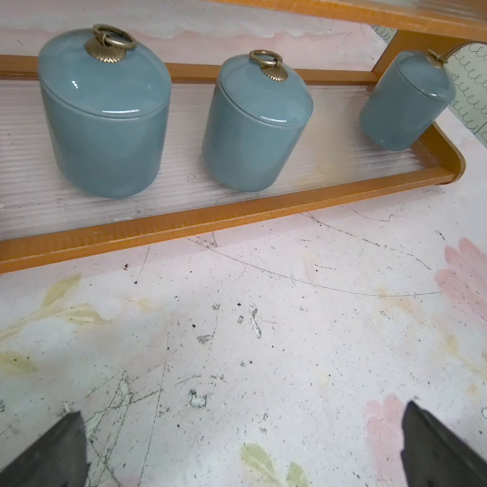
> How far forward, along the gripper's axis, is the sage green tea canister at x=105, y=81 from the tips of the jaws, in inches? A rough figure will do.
Approximately 6 in.
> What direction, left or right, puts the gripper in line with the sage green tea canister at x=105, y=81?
For the sage green tea canister at x=105, y=81, it's left.
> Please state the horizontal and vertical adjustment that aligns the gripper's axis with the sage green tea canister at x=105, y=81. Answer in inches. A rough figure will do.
The alignment correction needed for the sage green tea canister at x=105, y=81 in the gripper's own frame is 3 in to the left and 3 in up.
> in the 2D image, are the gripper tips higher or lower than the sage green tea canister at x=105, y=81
In the 2D image, the gripper tips appear lower than the sage green tea canister at x=105, y=81.
